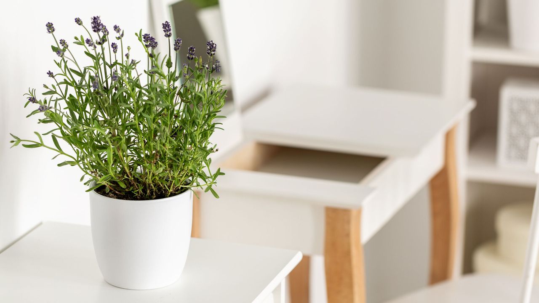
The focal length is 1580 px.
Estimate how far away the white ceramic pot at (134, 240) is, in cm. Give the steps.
Edges: (92, 238), (191, 238)
Physical size ≈ 15.0 cm
Size in pixels = 191 - 92 = 99 px
Distance = focal length × physical size / size in pixels = 1580 × 15.0 / 99 = 239.4 cm
